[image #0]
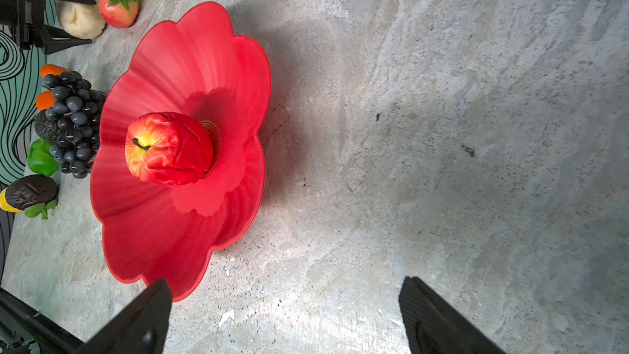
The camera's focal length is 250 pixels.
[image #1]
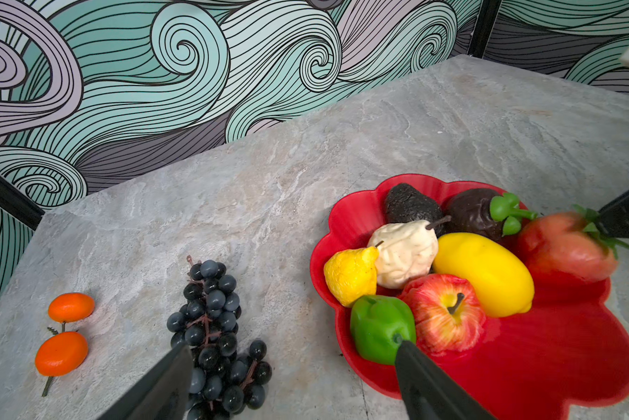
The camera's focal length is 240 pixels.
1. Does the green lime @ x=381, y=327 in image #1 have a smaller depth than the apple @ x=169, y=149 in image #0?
yes
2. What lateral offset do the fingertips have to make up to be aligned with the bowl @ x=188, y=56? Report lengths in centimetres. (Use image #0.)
10.7 to the left
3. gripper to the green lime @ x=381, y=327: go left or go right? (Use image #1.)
right
